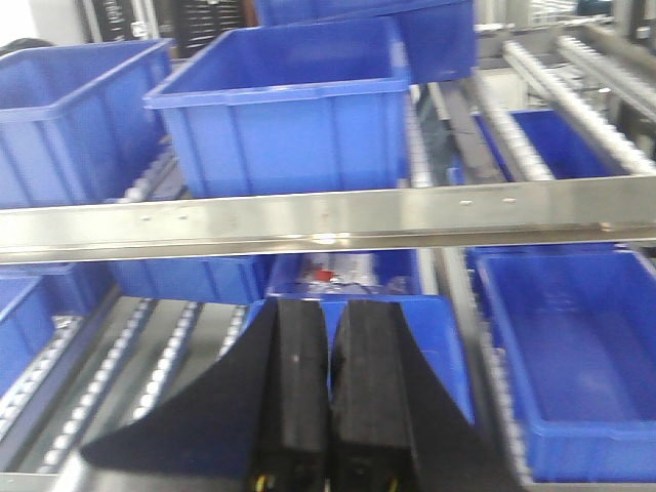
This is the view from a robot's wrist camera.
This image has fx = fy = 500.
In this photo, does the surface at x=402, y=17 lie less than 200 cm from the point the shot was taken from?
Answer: yes
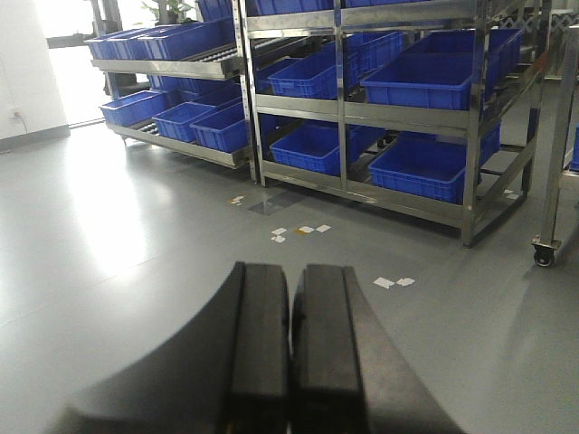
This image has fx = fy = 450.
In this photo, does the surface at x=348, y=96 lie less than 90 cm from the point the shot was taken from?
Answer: no
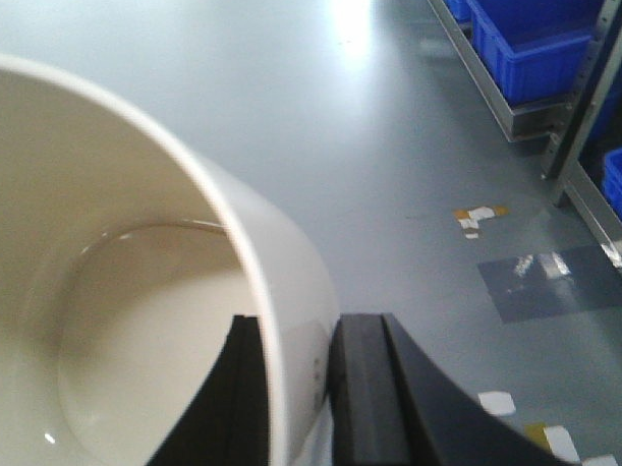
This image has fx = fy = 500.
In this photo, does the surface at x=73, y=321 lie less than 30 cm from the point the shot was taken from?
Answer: yes
